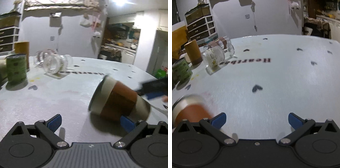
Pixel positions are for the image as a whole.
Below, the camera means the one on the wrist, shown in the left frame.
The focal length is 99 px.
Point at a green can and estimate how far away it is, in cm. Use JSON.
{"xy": [17, 68], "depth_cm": 22.0}
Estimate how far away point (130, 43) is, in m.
2.548
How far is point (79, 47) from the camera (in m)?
1.205
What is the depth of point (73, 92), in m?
0.258
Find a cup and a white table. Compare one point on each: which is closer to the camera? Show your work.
Cup: pixel (119, 100), depth ~ 14.2 cm
White table: pixel (64, 99), depth ~ 22.6 cm
Comparison: 14.2 < 22.6
Closer: cup
